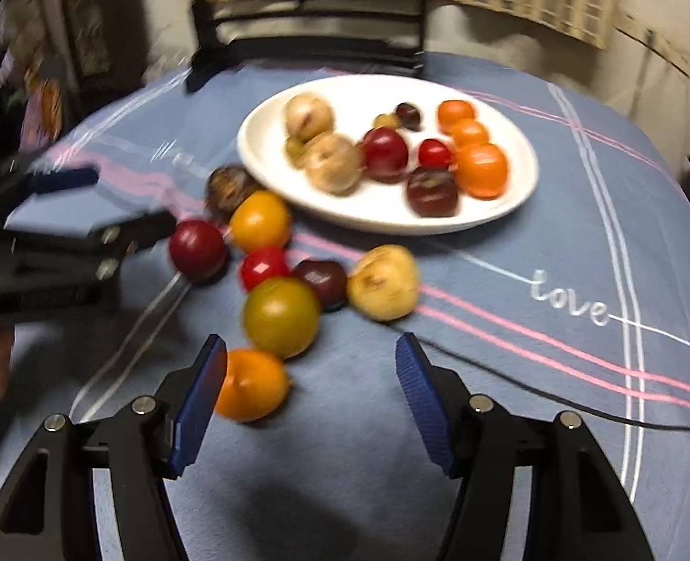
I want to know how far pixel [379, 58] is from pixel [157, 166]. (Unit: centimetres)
32.1
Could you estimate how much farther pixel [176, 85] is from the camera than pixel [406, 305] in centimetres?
24.2
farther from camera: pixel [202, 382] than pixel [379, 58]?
No
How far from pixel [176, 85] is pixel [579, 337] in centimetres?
59.6
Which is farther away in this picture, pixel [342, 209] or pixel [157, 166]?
pixel [157, 166]
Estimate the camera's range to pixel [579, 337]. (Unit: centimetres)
16.5
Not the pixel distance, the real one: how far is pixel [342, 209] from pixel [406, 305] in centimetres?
6.3
